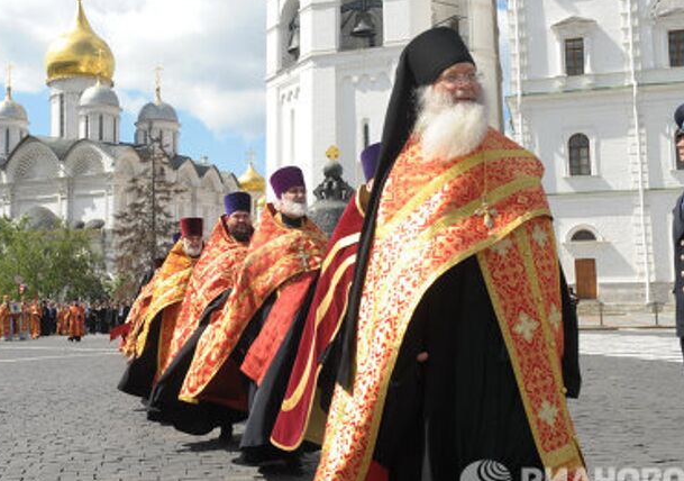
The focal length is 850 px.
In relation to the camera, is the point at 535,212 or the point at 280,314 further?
the point at 280,314

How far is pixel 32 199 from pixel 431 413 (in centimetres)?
6654

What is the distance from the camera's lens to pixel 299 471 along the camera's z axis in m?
5.83

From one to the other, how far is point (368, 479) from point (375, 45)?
39.2m

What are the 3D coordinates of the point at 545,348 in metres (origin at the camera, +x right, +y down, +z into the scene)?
(0.78, 0.41, 3.26)

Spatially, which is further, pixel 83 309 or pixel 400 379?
pixel 83 309

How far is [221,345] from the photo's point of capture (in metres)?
6.44

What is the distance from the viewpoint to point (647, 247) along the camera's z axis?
33.0 metres

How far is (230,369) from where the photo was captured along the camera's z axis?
6.61m

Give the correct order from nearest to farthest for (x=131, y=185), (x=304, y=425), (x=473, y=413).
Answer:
(x=473, y=413) < (x=304, y=425) < (x=131, y=185)

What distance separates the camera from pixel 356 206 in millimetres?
4197

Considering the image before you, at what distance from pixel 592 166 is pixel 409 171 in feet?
105

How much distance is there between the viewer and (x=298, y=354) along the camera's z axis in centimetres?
487

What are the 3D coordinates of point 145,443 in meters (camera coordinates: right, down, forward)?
(-1.64, 1.69, 7.14)

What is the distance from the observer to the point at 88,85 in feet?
227

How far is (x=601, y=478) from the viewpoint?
17.3 feet

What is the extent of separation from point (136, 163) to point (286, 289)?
194 ft

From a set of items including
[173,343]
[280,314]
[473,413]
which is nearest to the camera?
[473,413]

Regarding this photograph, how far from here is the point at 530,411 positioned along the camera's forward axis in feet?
10.5

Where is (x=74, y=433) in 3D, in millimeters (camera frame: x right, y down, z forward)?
(-2377, 1713, 7614)

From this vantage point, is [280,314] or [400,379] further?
[280,314]

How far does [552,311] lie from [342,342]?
2.83 feet

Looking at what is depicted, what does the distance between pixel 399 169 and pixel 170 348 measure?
504 centimetres
